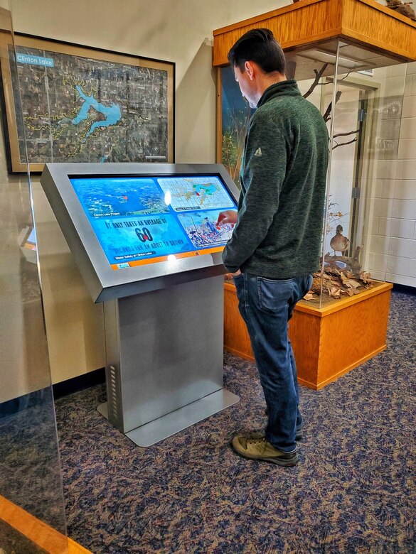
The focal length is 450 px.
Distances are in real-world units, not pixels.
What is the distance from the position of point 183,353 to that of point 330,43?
5.85ft

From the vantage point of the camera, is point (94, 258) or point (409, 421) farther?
point (409, 421)

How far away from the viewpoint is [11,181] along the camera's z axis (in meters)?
1.17

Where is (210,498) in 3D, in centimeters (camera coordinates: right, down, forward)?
(1, 86, 175)

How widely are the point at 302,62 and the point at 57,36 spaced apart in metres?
1.35

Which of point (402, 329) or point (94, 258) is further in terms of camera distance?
point (402, 329)

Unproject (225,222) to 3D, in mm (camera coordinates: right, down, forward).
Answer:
(91, -278, 2297)

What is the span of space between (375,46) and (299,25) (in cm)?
44

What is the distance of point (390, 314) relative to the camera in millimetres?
3916

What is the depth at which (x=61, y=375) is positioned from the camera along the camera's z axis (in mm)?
2510

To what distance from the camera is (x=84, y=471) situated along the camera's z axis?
1.91m

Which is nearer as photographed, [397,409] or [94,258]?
[94,258]

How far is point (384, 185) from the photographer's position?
3186mm

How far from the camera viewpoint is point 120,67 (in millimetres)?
2459

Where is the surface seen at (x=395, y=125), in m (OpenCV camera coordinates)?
(1.29, -1.04, 3.10)

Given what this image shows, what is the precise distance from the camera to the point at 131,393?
2.13 meters

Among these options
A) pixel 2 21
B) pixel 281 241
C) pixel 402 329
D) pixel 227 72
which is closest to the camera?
pixel 2 21

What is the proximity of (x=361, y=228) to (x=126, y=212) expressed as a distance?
1.89m

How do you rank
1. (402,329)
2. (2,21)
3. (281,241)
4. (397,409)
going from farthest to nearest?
(402,329) > (397,409) > (281,241) > (2,21)

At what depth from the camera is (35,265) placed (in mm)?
1229

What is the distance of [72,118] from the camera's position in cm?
229

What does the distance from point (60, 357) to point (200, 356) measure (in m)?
0.78

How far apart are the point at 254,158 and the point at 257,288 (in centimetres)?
49
